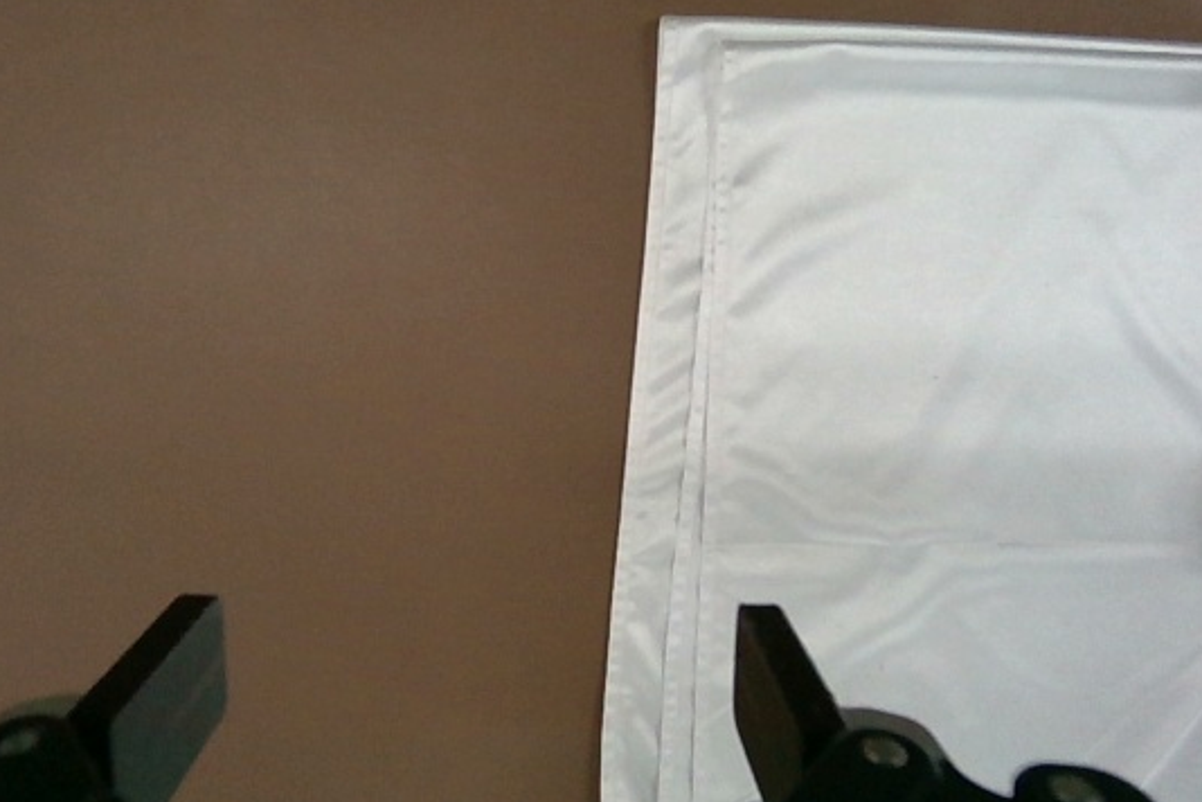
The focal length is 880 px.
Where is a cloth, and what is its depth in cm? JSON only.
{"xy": [935, 395], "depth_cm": 61.9}
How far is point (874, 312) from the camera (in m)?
0.618
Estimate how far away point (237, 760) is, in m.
0.641
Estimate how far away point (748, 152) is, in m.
0.614
